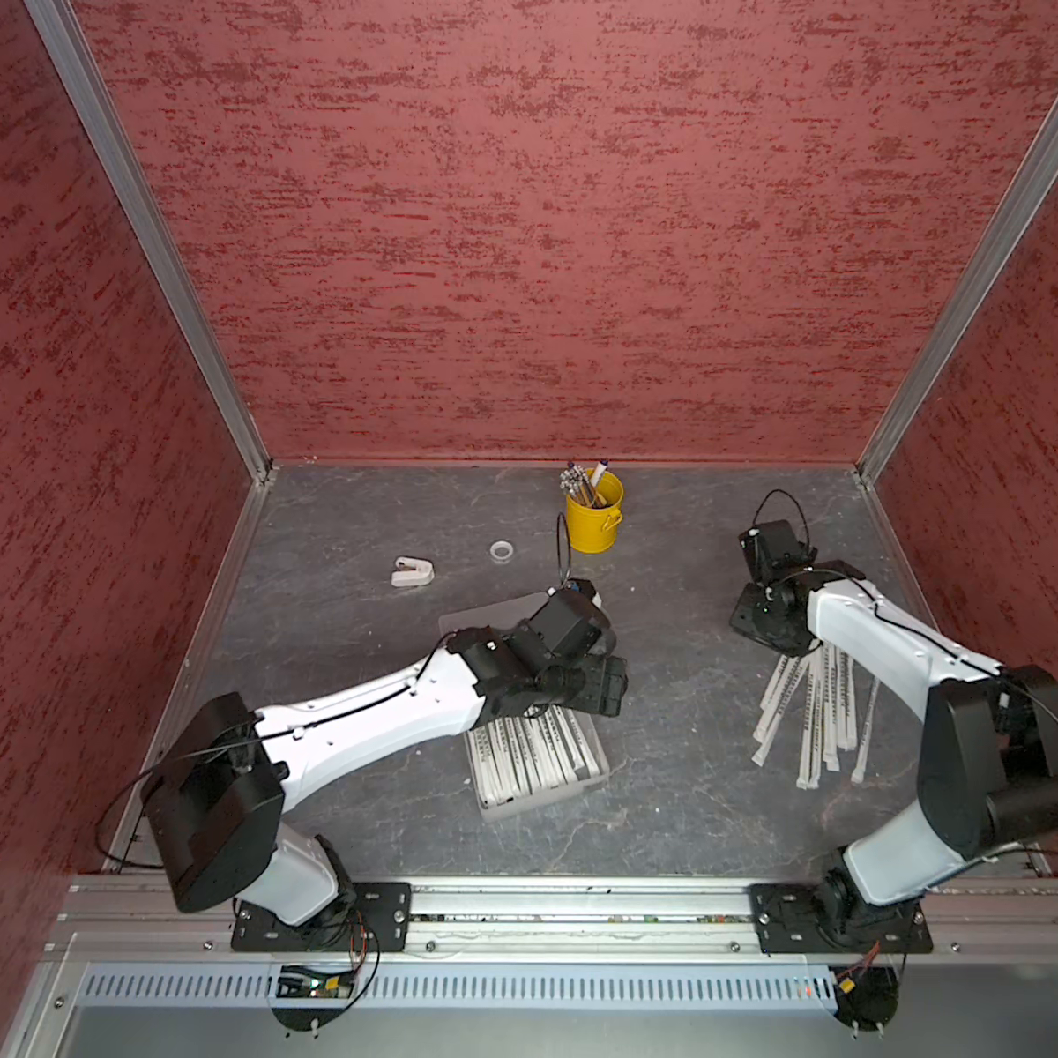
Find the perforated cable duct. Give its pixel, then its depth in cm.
(243, 991), 71.4 cm
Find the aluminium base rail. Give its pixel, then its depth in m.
(533, 925), 0.759 m
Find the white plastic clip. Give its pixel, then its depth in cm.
(408, 572), 105.4 cm
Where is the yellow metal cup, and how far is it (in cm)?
(589, 528), 106.0 cm
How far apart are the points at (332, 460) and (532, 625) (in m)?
0.780
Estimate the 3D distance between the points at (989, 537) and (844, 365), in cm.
35.9
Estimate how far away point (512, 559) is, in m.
1.093
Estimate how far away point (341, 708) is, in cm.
48.5
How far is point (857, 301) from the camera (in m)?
1.003
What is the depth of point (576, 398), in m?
1.152
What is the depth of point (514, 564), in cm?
109.1
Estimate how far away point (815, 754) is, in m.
0.884
